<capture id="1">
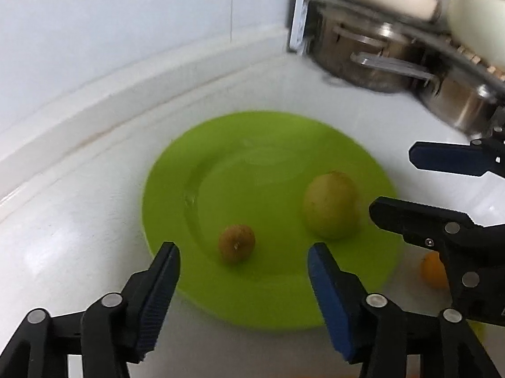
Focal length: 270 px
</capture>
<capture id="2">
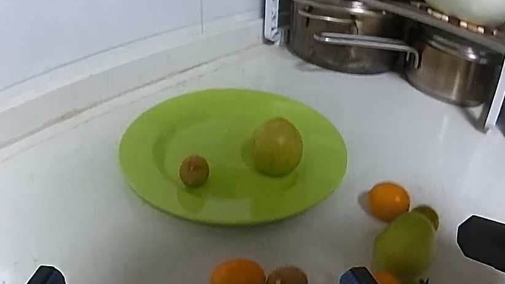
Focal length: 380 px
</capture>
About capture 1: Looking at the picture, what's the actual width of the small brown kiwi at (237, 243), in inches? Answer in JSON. {"estimate_in": 1.0}
